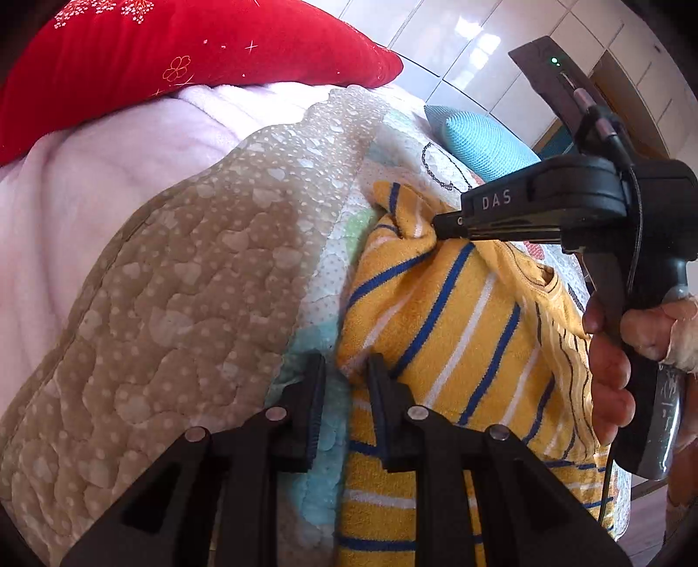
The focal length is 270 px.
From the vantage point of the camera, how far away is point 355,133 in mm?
293

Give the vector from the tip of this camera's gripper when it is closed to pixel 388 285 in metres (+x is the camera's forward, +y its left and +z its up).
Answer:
(0.009, -0.023, 0.038)

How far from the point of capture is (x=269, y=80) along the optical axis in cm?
30.4

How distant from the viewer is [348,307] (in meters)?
0.133

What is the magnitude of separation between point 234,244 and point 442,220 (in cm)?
13.1

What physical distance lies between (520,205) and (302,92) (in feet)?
1.307

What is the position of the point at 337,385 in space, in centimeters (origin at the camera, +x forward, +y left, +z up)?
(11.3, 0.4, -4.1)

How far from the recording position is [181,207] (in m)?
0.116

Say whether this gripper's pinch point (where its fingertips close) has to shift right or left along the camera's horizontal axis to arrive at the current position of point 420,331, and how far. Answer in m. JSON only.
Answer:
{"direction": "right", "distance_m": 0.037}

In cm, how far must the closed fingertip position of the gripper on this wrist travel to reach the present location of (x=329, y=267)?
5.1

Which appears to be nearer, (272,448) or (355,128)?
(272,448)

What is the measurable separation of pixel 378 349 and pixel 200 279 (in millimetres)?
86

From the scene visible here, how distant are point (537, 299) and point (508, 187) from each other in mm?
218

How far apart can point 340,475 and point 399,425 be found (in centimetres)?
3.9

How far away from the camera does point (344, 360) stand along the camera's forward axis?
116 millimetres

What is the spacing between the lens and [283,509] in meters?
0.071

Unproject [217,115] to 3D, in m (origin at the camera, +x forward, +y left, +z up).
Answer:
(0.196, 0.123, 0.170)

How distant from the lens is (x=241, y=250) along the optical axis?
4.86 inches

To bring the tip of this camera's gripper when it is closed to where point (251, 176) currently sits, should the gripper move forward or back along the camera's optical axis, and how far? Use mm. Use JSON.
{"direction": "forward", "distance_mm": 21}

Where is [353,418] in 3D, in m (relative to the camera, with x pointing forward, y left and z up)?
(0.104, -0.003, -0.054)

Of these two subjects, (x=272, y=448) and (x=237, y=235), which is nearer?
(x=272, y=448)

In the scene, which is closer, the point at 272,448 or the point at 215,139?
the point at 272,448

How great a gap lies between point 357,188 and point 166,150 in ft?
0.525

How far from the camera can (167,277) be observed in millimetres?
97

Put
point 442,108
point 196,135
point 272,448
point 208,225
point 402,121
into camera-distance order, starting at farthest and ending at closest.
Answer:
point 442,108, point 402,121, point 196,135, point 208,225, point 272,448

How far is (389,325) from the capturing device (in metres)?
0.127

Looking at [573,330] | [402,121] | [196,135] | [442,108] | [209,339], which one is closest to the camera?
[209,339]
